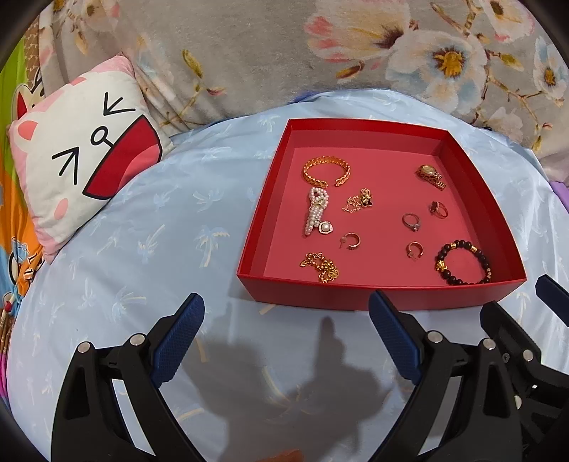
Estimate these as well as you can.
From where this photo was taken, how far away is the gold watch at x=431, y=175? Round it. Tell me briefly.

The distance from the camera to the gold watch at x=431, y=175 is 0.23 m.

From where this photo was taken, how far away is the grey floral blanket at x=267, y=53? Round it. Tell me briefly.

The distance from the camera to the grey floral blanket at x=267, y=53 is 0.29 m.

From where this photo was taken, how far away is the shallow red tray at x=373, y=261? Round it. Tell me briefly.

The distance from the camera to the shallow red tray at x=373, y=261 is 0.18 m.

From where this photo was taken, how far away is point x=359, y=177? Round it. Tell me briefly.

The distance from the camera to point x=359, y=177 is 0.25 m.

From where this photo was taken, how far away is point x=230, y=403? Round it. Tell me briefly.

The distance from the camera to point x=230, y=403 is 0.12 m.

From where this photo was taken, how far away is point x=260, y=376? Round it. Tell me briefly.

The distance from the camera to point x=260, y=376 is 0.13 m.

